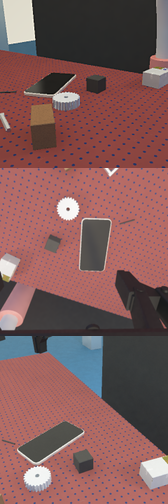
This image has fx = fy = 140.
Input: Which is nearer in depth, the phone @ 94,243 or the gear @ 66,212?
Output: Looking at the phone @ 94,243 and the gear @ 66,212, the camera sits closer to the gear.
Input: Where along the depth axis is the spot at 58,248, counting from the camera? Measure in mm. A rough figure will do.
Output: As far as I can tell, the spot at 58,248 is 389 millimetres from the camera.
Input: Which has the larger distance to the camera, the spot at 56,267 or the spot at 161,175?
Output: Of the spot at 56,267 and the spot at 161,175, the more distant from the viewpoint is the spot at 56,267.
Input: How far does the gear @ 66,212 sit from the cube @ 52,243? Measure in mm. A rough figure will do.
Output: As the crow flies, the cube @ 52,243 to the gear @ 66,212 is 85 millimetres.
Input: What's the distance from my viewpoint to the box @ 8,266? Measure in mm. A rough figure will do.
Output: The z-distance from the camera to the box @ 8,266 is 368 millimetres.
